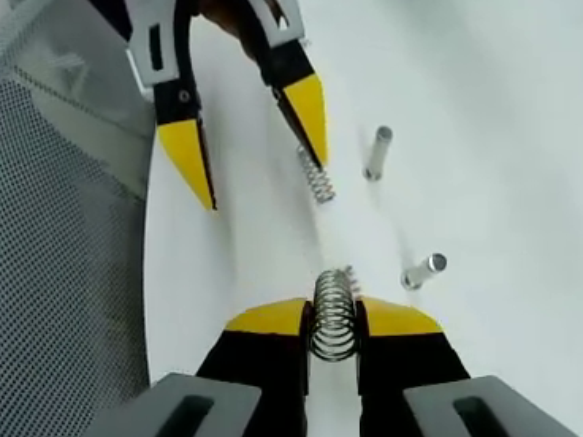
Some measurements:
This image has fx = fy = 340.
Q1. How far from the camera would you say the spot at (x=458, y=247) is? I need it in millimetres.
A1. around 240 millimetres

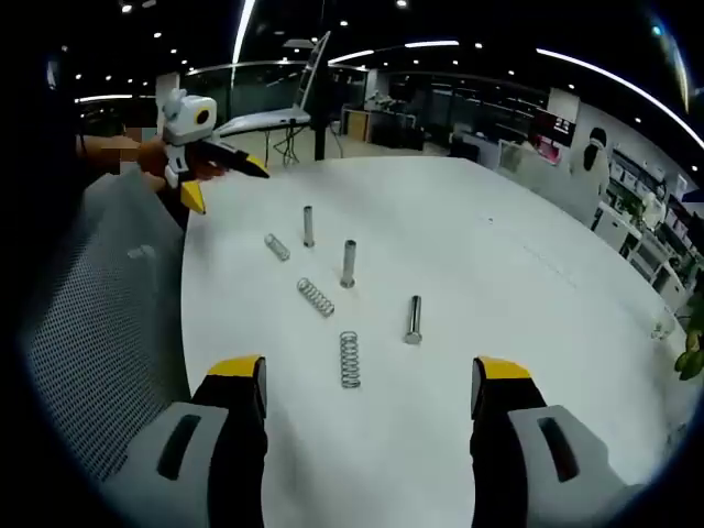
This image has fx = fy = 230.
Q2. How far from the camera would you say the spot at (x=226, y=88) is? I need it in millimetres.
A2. around 3158 millimetres

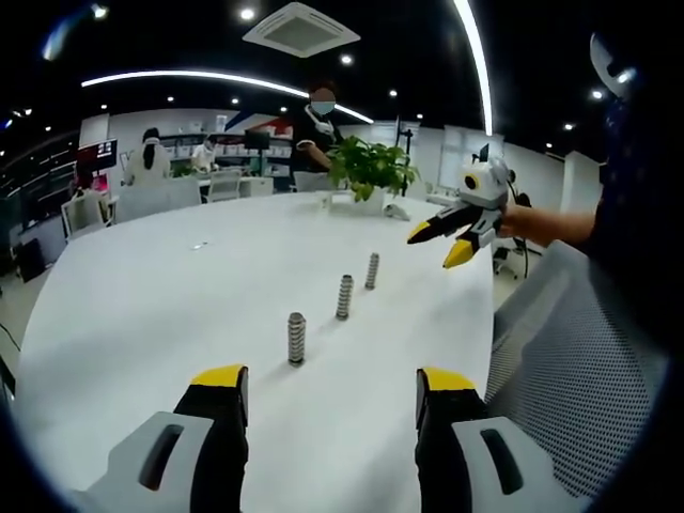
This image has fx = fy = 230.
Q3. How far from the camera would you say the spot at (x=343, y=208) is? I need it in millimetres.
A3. around 994 millimetres

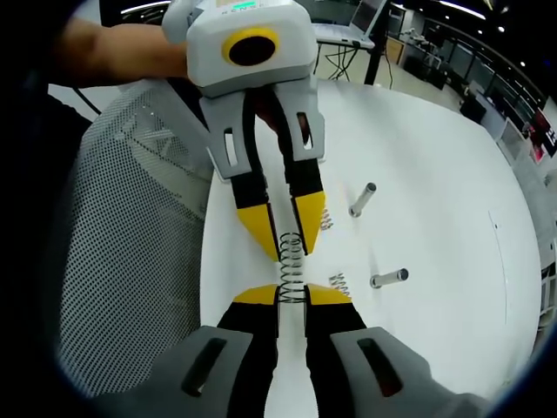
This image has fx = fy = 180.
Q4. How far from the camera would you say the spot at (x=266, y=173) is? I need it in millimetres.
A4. around 257 millimetres

